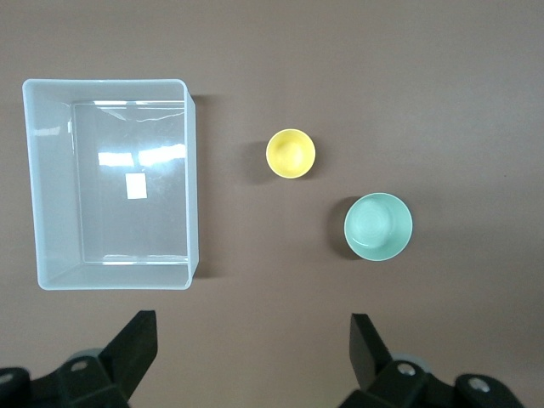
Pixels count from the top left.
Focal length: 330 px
- the spot at x=222, y=308 z-depth (centimeters): 63
- est. distance the spot at x=222, y=308 to the spot at x=4, y=268 (centimeters): 41
- distance from camera to the spot at x=305, y=175 (centimeters): 60
- distance from the spot at x=379, y=47 to the spot at x=518, y=74 (centimeters): 26
